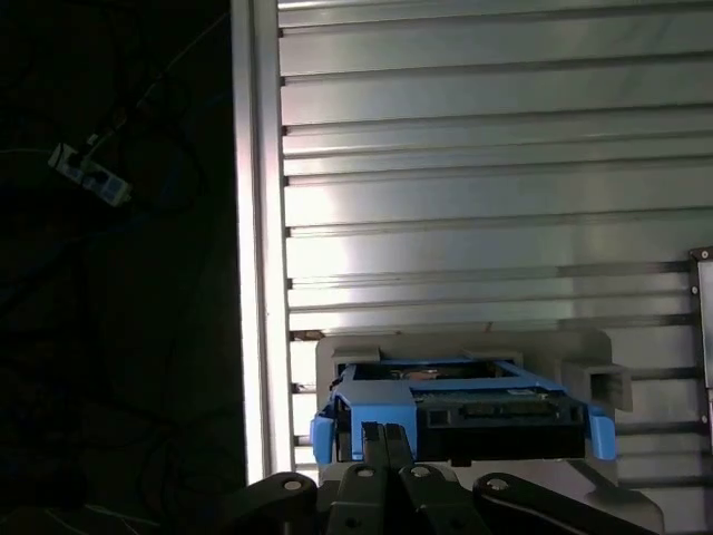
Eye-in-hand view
What is the depth value of the grey holder at (468, 340)? I need it in cm.

32.9 cm or so.

What's the z-distance of the spot at pixel (406, 385) from the camera? I need it in cm.

That's 21.4 cm.

Need depth of the spot at pixel (23, 317) from the camera. I need it in cm.

It's roughly 117.9 cm from the lens.

Estimate how far from the lens the disk at (490, 416) is. I need it in cm.

About 17.7 cm from the camera.

The spot at pixel (27, 132) — depth? I need it in cm.

Depth: 119.7 cm.

Depth of the spot at pixel (142, 30) from the viewer? I need it in cm.

Depth: 121.0 cm.

